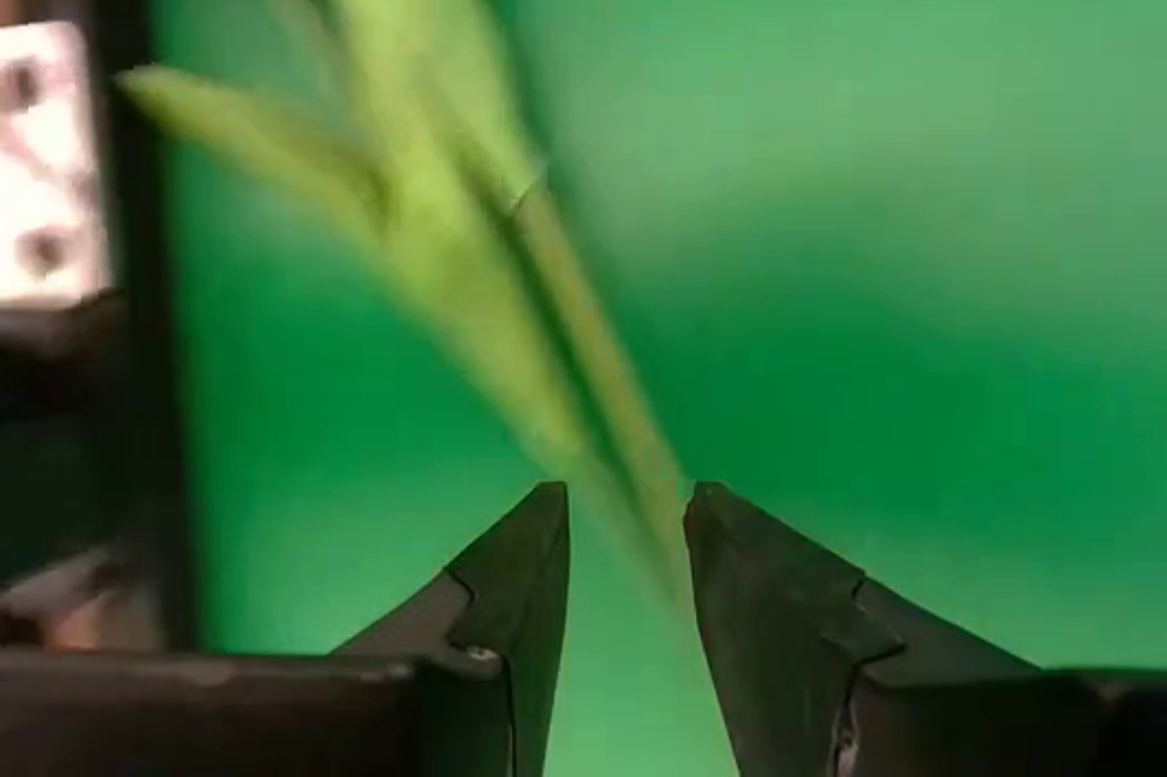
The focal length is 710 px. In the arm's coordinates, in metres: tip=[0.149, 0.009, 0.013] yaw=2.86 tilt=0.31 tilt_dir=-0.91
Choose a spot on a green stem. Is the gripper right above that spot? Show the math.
Green stem: at (592, 375)
Spot straight below the gripper: (638, 456)
Gap right in the image ≈ -0.010 m
Gap up in the image ≈ 0.016 m
Image right, in the arm's axes = (cos(yaw), sin(yaw)) = (cos(2.86), sin(2.86)) = (-0.961, 0.278)
Image up, in the arm's axes = (-sin(yaw), cos(yaw)) = (-0.278, -0.961)
Move = gap right · image right + gap up · image up = -0.010 · (-0.961, 0.278) + 0.016 · (-0.278, -0.961) = (0.005, -0.018) m
Goal = tip + move = (0.149, 0.009) + (0.005, -0.018) = (0.154, -0.009) m
Length of the move = √(0.005² + (-0.018)²) = 0.019 m
Lined up (within 0.02 m)? 0.019 < 0.02, so yes
